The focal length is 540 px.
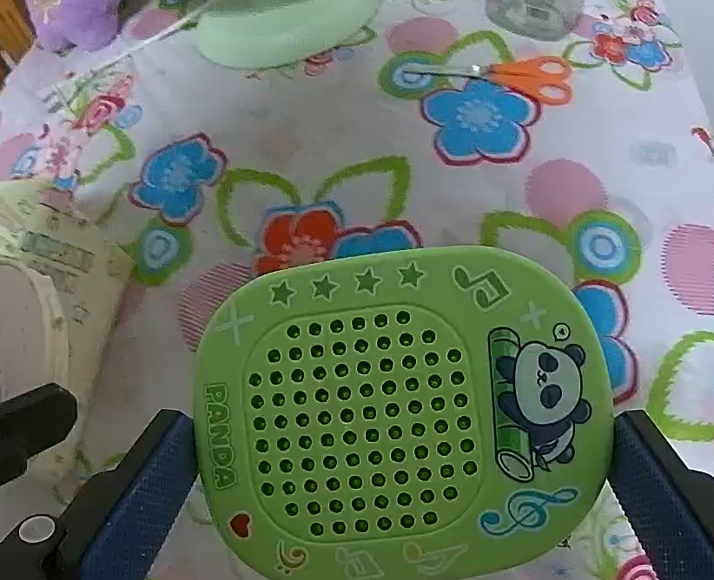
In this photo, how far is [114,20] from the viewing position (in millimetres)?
476

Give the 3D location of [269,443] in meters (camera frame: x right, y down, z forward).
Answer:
(-0.019, 0.032, 0.109)

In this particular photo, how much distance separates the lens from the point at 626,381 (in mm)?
256

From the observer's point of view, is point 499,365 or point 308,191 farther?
point 308,191

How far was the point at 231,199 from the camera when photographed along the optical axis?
1.157ft

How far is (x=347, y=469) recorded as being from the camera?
10.6 cm

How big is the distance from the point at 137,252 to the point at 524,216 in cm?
25.5

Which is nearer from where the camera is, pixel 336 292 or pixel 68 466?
pixel 336 292

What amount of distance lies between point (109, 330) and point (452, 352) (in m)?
0.279

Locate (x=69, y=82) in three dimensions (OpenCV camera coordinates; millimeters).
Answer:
(-302, -208, 465)

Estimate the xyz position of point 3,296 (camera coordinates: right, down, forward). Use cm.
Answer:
(-11.6, 0.3, 14.8)

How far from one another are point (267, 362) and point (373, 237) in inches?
8.48

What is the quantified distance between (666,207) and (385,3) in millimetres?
301

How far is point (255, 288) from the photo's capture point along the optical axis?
11.7 centimetres

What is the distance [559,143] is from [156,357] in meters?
0.293

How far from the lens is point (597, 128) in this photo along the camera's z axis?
1.092ft

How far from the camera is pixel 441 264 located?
4.47 inches

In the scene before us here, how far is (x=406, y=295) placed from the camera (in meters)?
0.113

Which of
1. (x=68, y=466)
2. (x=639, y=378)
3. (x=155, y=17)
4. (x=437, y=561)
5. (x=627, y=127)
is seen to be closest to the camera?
(x=437, y=561)

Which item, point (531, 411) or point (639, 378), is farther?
point (639, 378)

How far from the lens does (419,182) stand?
0.334 m

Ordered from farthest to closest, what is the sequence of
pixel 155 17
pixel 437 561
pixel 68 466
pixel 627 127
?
pixel 155 17 → pixel 627 127 → pixel 68 466 → pixel 437 561

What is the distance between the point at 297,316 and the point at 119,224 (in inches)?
11.72
